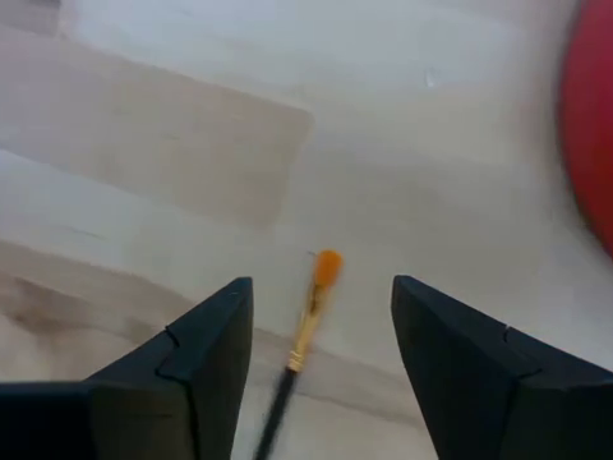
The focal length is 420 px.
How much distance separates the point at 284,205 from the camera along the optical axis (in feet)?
0.461

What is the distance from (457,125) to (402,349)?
0.242 ft

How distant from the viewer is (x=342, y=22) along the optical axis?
13.5 centimetres

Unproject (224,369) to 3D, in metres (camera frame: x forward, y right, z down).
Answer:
(0.076, -0.015, 0.025)

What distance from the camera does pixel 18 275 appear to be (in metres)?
0.150

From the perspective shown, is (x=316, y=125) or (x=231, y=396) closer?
(x=231, y=396)

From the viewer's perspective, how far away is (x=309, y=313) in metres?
0.142

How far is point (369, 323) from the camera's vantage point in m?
0.141

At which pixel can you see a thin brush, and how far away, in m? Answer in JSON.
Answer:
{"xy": [302, 335], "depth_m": 0.142}

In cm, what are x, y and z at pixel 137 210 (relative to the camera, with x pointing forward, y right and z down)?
(14.5, -6.0, -0.7)

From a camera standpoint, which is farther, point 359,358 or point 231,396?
point 359,358

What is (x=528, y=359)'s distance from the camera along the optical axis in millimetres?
67

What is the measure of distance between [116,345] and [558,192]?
0.159 meters

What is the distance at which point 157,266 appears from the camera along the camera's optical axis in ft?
0.478

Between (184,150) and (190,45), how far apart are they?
0.035 meters

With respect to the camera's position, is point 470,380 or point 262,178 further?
point 262,178

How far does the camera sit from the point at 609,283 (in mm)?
133
